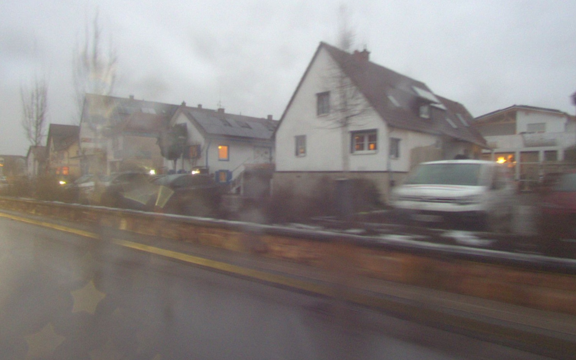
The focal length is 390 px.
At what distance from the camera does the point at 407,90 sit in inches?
995

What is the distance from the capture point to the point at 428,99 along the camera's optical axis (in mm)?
24476

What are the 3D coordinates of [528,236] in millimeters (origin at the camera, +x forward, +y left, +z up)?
(4770, -2905, -666)

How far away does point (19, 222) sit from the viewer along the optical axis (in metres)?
12.1

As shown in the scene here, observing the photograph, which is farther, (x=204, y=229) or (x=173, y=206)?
(x=173, y=206)

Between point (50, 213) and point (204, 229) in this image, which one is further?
point (50, 213)

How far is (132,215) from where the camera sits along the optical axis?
9.09m

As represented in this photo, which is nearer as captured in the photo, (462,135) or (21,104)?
(21,104)

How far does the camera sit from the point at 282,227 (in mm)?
6445

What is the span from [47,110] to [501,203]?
711 inches

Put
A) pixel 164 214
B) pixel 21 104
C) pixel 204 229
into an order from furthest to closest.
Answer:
pixel 21 104 > pixel 164 214 > pixel 204 229

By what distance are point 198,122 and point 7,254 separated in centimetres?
2845

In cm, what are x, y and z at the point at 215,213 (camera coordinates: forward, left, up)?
(845, 159, -71)

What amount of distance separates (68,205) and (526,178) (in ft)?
39.4

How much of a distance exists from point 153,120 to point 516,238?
48597 mm

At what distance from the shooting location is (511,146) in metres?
37.3

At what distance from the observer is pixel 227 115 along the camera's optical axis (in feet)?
132

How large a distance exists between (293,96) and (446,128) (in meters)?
10.8

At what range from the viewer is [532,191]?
16.2 ft

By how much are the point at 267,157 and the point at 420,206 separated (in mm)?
32156

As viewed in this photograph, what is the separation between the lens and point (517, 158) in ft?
110

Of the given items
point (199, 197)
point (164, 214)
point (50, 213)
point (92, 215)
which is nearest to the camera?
point (164, 214)

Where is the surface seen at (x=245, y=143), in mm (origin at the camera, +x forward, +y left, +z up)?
(37036, 4091, 3430)
